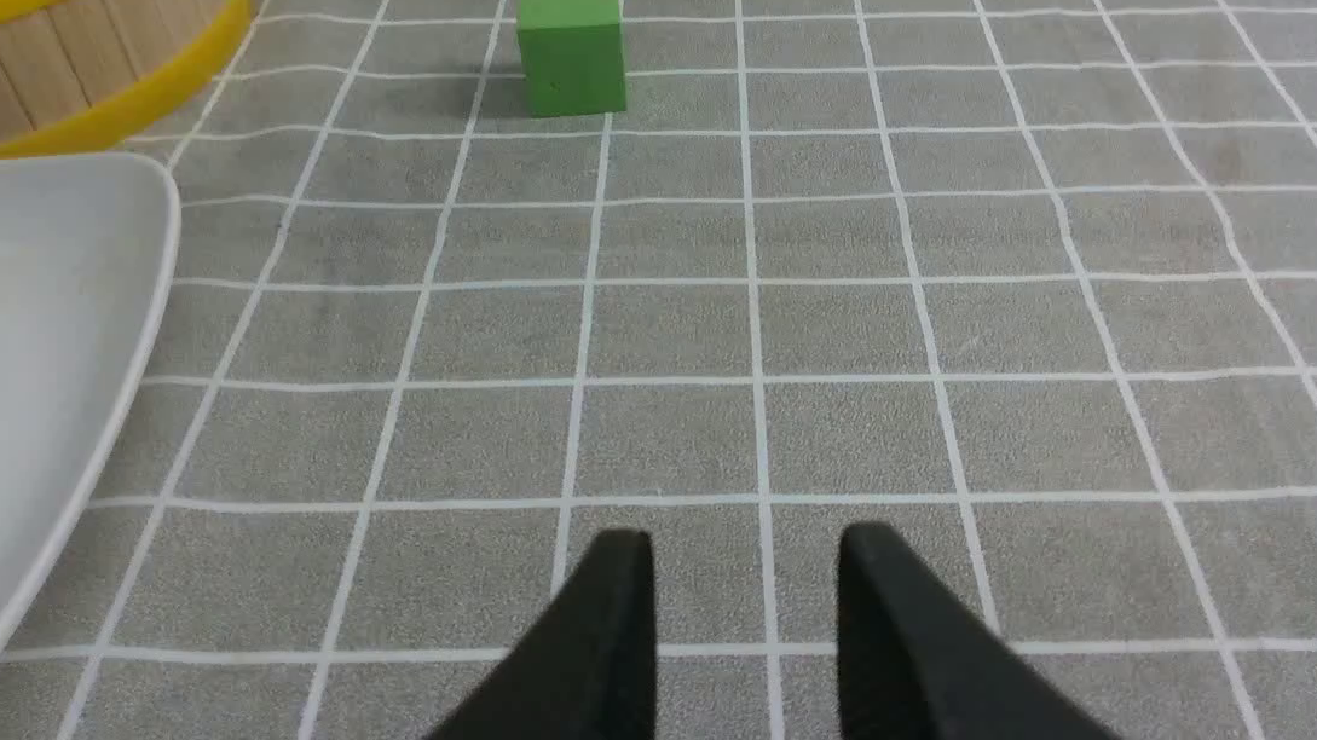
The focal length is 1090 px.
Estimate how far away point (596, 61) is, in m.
0.363
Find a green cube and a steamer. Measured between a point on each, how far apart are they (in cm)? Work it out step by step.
Green cube: pixel (571, 45), depth ≈ 35.8 cm
Steamer: pixel (61, 51), depth ≈ 34.3 cm
Difference across the image ≈ 15.8 cm
Depth difference = 35.8 − 34.3 = 1.5 cm
Total distance = √(difference across the image² + depth difference²) = √(15.8² + 1.5²) = 15.9 cm
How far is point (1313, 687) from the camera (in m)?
0.223
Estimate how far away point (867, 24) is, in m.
0.420
